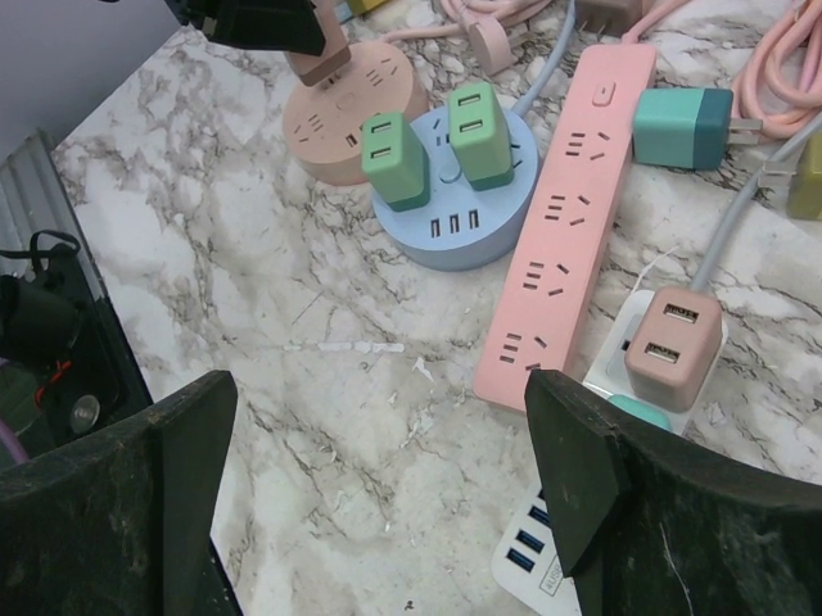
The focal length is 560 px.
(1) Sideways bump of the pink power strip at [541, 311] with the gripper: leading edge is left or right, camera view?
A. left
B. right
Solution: B. right
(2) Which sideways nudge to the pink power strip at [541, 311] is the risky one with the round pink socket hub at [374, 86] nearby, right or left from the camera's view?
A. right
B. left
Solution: B. left
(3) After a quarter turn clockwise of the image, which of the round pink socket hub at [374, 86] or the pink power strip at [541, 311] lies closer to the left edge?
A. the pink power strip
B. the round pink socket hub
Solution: A. the pink power strip
